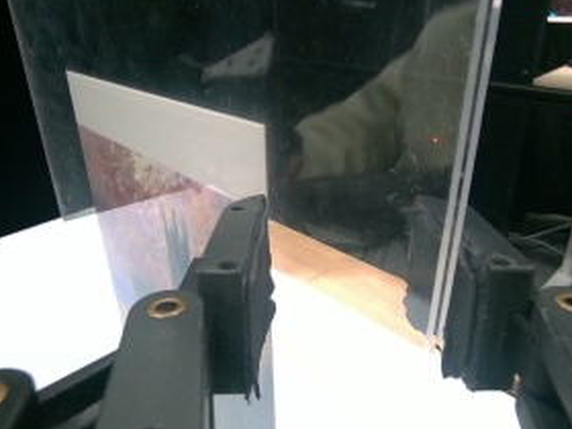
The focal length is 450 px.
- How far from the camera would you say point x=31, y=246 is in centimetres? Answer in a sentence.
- Point x=31, y=246 is at a depth of 53.5 cm.
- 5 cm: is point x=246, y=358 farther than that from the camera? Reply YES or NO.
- YES
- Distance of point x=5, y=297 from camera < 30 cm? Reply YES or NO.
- NO
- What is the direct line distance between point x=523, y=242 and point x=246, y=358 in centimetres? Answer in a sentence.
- As the crow flies, point x=523, y=242 to point x=246, y=358 is 193.8 cm.
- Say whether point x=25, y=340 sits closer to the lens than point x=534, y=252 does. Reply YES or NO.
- YES
